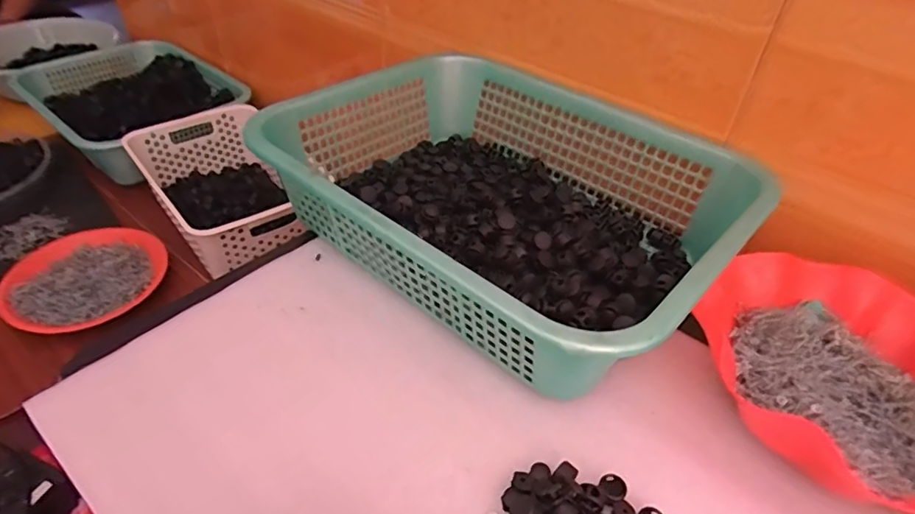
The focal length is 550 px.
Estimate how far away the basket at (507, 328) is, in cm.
49.3
